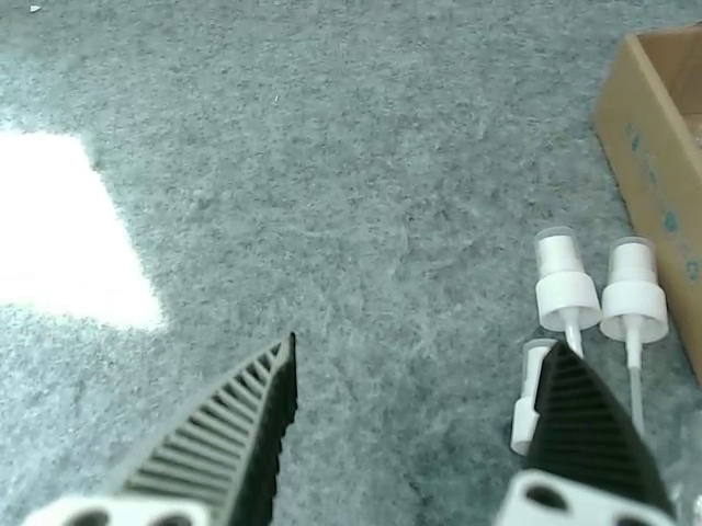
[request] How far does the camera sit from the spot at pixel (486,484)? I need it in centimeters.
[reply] 17.4 centimeters or so.
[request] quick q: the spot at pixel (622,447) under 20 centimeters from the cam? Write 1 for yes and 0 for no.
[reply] 1
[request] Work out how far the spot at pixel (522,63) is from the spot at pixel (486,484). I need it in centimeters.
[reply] Close to 22.6 centimeters.
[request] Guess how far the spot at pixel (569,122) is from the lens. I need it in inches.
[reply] Roughly 10.1 inches.
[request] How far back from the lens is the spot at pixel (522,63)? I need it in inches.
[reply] Somewhere near 11.1 inches.
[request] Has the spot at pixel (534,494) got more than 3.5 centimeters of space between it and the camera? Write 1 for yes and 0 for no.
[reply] 1
